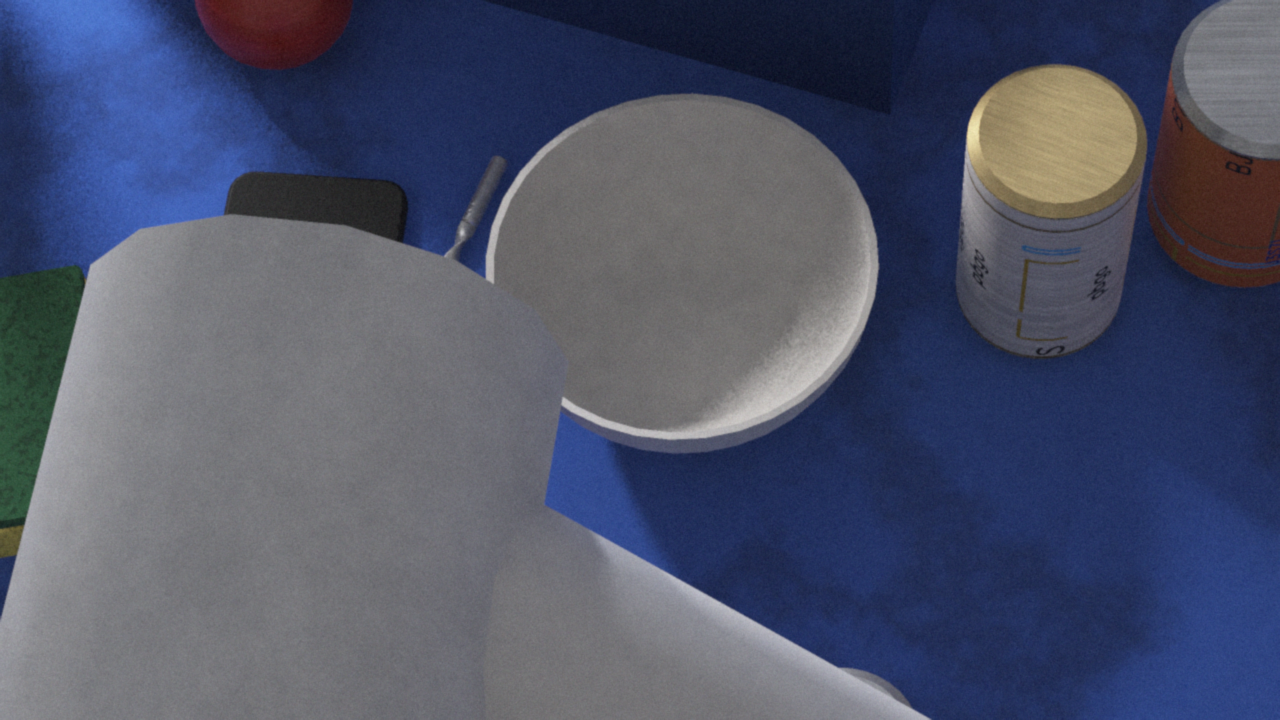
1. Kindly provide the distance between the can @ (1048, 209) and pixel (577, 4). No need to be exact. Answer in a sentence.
A straight line from the can @ (1048, 209) to pixel (577, 4) would be 0.3 m long.
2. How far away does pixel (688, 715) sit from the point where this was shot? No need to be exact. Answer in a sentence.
The range from the camera to pixel (688, 715) is 0.6 m.
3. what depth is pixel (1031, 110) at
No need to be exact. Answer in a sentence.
The camera sees pixel (1031, 110) at a depth of 1.2 m.
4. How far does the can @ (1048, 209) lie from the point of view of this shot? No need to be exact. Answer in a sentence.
Seen from the camera, the can @ (1048, 209) lies at a depth of 1.1 m.
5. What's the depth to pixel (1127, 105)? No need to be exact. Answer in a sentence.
The image puts pixel (1127, 105) at a depth of 1.2 m.
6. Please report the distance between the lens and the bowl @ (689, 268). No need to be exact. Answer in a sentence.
The camera sees the bowl @ (689, 268) at a depth of 1.3 m.
